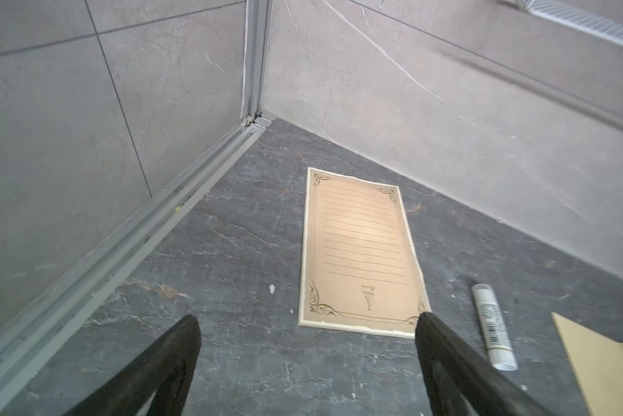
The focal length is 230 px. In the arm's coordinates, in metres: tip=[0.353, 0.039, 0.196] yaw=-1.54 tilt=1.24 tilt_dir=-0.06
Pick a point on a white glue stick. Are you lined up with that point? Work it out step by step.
White glue stick: pixel (496, 340)
Spot straight below the gripper: (259, 392)
Gap right in the picture: about 0.291 m
Gap up in the picture: about 0.050 m
Picture right, in the arm's axes = (cos(yaw), sin(yaw)) = (cos(-1.54), sin(-1.54)) = (0.031, -1.000)
Picture up, in the arm's axes = (-sin(yaw), cos(yaw)) = (1.000, 0.031)
Move = gap right * picture right + gap up * picture up = 0.291 * (0.031, -1.000) + 0.050 * (1.000, 0.031) = (0.059, -0.289) m
Target = tip + move = (0.353, 0.039) + (0.059, -0.289) = (0.412, -0.250) m
Distance to move = sqrt(0.059^2 + (-0.289)^2) = 0.295 m
Lined up (within 0.02 m)? 0.295 >= 0.02, so no
